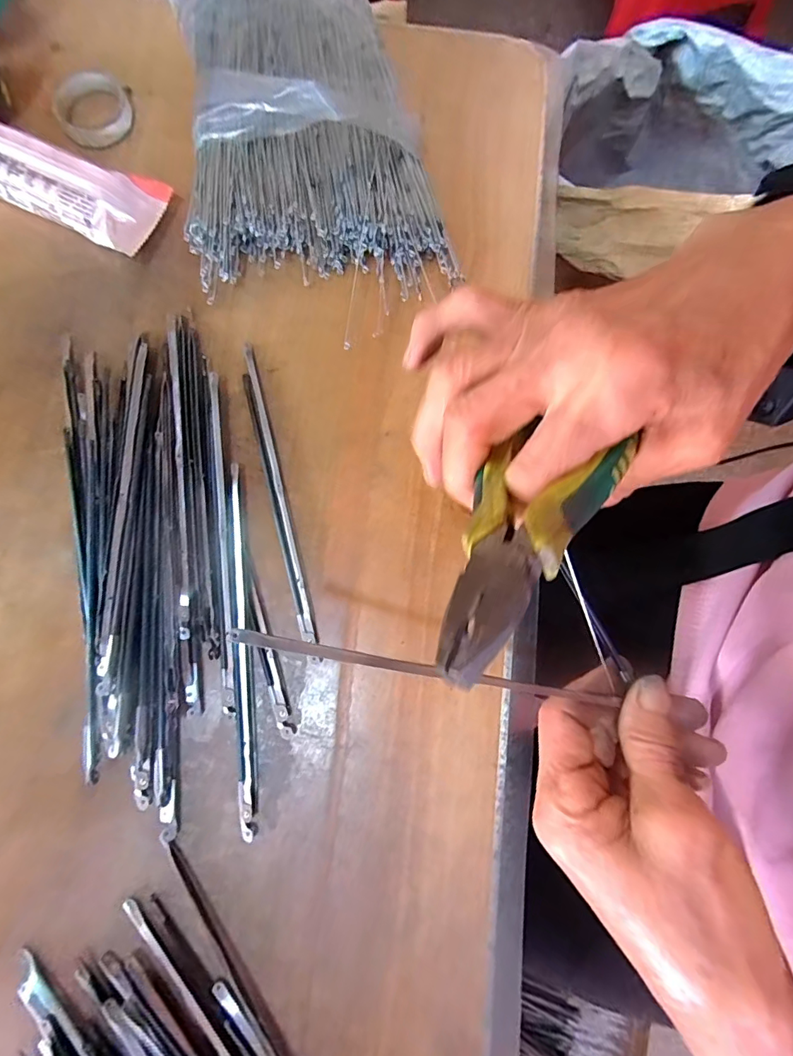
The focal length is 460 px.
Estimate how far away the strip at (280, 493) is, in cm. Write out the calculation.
Opposite edges: (244, 349), (312, 643)
Actual size ≈ 17.0 cm
Size in pixels = √((312 - 244)² + (643 - 349)²) = 302 px
Depth = focal length · actual size / size in pixels = 460 · 17.0 / 302 = 25.9 cm
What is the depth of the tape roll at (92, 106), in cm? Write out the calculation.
Opposite edges: (53, 109), (134, 109)
Actual size ≈ 5.3 cm
Size in pixels = 134 - 53 = 81 px
Depth = focal length · actual size / size in pixels = 460 · 5.3 / 81 = 30.1 cm
